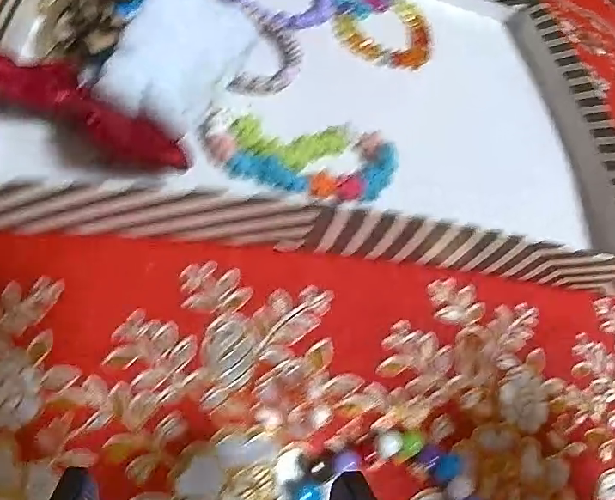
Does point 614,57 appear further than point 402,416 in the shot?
Yes

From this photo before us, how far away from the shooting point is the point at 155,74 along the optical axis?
0.640ft

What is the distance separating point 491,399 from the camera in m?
0.206

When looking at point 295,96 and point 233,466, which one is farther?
point 295,96

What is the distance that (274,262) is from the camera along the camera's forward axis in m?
0.211

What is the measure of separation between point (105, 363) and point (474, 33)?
1.037 feet

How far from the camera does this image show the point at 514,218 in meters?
0.257

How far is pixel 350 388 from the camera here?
0.631ft

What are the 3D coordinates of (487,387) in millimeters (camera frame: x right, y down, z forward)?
(77, 54, 208)

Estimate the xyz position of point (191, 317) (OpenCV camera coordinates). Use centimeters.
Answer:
(-4.3, 2.5, 19.1)

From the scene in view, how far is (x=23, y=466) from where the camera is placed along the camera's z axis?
0.149 meters

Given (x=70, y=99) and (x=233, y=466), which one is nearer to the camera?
(x=233, y=466)

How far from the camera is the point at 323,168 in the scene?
0.777 ft

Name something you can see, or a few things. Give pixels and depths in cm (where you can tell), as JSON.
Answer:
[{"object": "red bow", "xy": [71, 106], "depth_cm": 19.7}, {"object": "multicoloured bead bracelet", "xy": [378, 492]}, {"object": "striped tray", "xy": [278, 224], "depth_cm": 19.4}, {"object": "white scrunchie", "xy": [180, 52], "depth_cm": 20.2}]

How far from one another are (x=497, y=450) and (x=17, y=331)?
0.637ft

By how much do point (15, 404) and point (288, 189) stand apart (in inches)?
5.44

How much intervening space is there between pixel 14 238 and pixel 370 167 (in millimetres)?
158

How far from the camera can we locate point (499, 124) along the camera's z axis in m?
0.291
